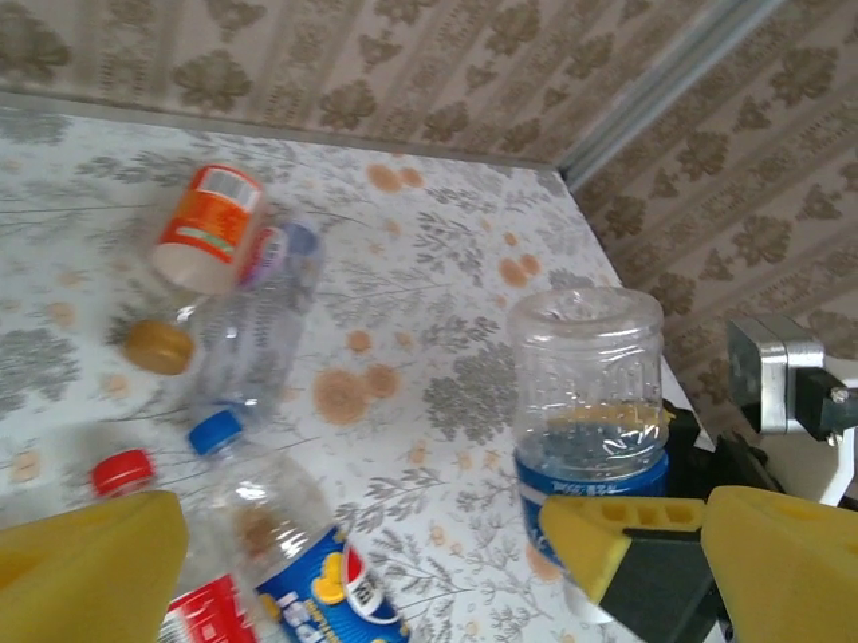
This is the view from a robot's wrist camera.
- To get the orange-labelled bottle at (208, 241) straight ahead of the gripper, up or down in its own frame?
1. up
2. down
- 2.
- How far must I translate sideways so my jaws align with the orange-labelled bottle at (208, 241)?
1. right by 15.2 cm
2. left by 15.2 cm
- 2.
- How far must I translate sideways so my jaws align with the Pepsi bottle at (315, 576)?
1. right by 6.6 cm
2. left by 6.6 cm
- 2.
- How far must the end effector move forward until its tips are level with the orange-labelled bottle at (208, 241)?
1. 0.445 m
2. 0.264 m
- 2.
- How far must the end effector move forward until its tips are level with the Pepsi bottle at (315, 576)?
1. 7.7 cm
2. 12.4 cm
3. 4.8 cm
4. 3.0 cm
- 2.
